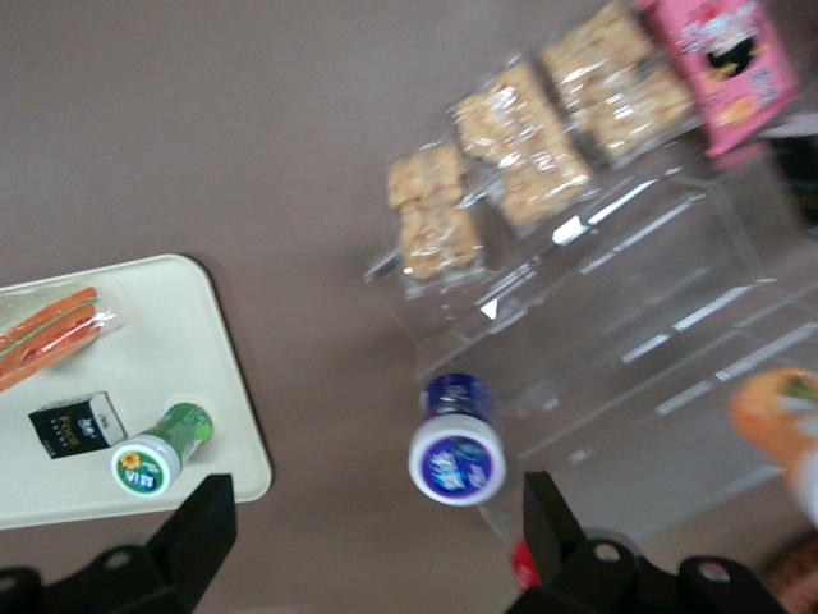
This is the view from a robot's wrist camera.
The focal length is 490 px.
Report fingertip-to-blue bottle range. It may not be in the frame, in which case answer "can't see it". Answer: ~0.142 m
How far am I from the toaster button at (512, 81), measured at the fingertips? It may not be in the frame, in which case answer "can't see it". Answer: can't see it
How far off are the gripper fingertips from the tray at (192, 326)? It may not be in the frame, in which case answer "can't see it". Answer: ~0.379 m
